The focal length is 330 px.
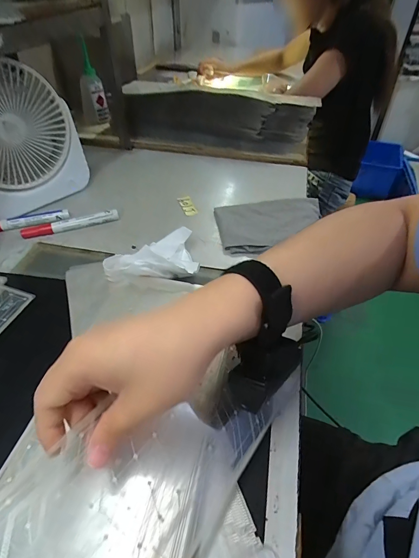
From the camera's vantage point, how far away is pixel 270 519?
23.4cm

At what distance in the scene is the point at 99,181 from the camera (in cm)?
60.7

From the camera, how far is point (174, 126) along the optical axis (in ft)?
2.438

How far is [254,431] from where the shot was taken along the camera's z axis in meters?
0.267

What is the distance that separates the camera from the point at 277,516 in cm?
23.5

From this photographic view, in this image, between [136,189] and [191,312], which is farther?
[136,189]

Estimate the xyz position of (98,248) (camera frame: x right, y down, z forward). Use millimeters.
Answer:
(-162, -43, 478)

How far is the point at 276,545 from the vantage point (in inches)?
8.74

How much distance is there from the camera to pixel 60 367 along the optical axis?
0.197 m

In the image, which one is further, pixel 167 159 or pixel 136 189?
pixel 167 159

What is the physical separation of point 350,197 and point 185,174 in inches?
42.43

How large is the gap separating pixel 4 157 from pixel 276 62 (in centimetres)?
109.3

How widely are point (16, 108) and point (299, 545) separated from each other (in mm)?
589

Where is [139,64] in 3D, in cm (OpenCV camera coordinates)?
(-28.8, -88.4, 137.2)

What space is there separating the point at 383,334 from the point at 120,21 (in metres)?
1.249

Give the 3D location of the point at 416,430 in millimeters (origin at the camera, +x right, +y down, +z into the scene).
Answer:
(318, 233, 489)

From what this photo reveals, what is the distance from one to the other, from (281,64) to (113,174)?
925 millimetres

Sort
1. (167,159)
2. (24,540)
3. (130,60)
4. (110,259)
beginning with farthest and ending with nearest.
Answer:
(130,60)
(167,159)
(110,259)
(24,540)

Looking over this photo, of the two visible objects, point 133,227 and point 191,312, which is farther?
point 133,227

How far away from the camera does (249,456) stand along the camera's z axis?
0.257 metres

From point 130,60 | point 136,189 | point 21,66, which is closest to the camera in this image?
point 21,66

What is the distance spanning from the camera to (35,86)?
0.466 m

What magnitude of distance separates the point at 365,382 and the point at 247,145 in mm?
623
